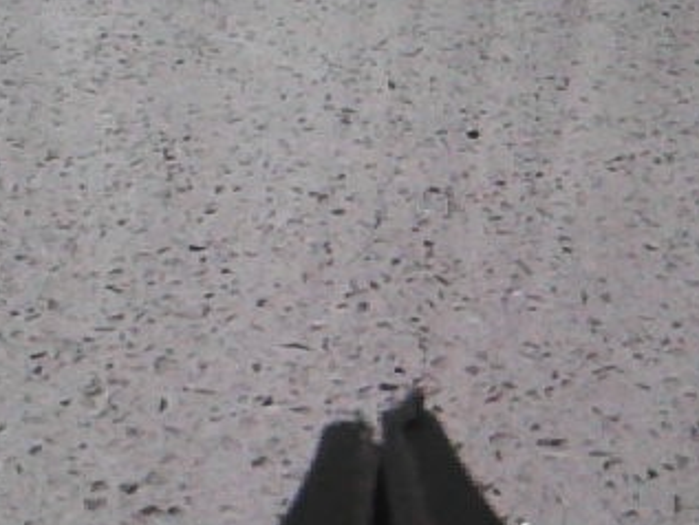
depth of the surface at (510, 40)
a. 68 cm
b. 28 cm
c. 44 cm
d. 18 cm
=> b
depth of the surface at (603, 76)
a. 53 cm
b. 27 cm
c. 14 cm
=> b
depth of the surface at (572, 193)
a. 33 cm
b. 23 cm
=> b
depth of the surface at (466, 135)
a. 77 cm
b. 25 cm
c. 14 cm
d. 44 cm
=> b
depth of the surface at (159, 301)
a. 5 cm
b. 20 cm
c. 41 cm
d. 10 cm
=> b
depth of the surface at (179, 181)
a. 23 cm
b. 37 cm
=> a
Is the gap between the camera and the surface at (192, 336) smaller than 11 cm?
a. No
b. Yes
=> a
